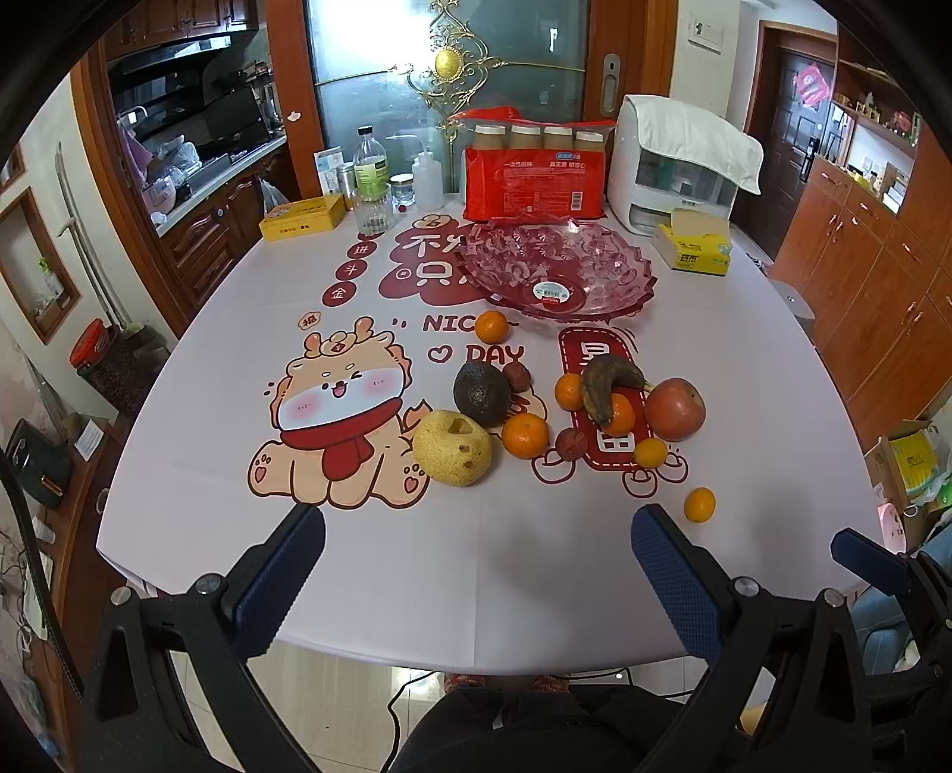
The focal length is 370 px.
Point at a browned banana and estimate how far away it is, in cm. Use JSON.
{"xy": [604, 384], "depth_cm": 33.8}
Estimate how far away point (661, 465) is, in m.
0.35
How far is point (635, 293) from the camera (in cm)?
44.2
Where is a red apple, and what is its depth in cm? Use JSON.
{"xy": [676, 408], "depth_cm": 33.3}
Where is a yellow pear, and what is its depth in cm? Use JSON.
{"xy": [451, 448], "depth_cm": 30.3}
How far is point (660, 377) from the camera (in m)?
0.42
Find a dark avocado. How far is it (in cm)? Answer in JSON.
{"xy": [480, 393], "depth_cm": 34.8}
